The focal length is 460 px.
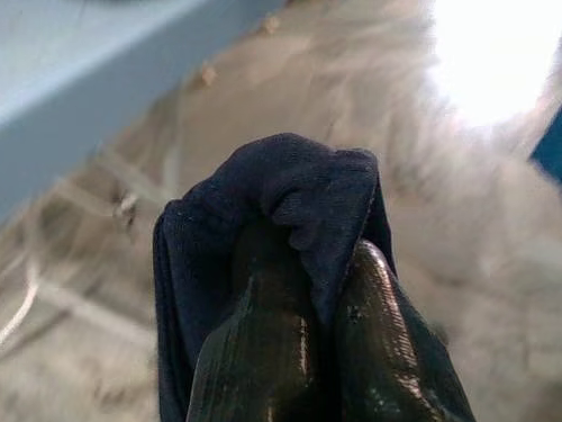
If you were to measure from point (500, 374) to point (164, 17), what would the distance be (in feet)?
2.861

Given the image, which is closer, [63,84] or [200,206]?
[200,206]

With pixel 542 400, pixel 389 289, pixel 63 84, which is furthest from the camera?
pixel 542 400

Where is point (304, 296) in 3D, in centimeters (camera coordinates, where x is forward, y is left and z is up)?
(6.5, -0.3, -1.2)

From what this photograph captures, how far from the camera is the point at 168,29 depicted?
0.823ft

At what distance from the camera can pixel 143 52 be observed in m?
0.240

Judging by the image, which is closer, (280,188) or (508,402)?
(280,188)

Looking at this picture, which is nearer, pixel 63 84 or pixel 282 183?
pixel 282 183

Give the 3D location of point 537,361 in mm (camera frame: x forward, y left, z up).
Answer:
(860, -487, -286)

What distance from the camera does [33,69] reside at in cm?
20.9

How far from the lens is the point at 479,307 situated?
94.5 centimetres

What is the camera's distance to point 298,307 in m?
0.062

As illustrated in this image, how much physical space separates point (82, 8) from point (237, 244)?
0.796ft

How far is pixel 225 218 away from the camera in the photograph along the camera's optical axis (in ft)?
0.314

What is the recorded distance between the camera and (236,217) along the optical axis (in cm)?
9.4

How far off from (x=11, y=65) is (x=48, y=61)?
18 millimetres

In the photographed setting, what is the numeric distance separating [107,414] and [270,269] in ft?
3.063

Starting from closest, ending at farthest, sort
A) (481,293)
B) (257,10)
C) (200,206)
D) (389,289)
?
(389,289) → (200,206) → (257,10) → (481,293)

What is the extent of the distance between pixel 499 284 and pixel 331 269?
3.411 ft

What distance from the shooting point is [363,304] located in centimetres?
6.1

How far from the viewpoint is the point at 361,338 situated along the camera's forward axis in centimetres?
5.8

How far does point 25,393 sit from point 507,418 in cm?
92.0

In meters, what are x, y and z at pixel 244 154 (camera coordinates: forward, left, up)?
(0.095, 0.008, 0.012)
